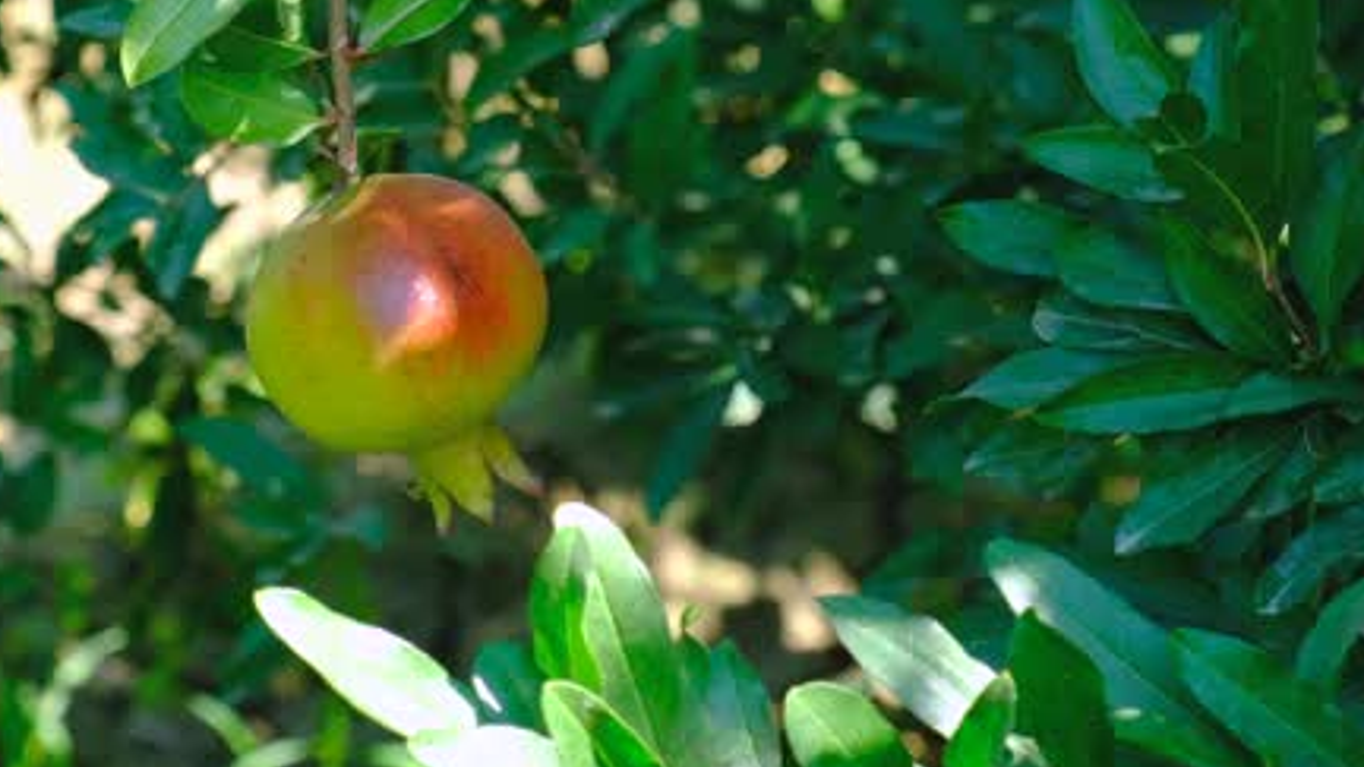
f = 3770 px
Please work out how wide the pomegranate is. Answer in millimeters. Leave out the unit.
66
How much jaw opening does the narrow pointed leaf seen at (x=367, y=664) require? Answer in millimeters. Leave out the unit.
18
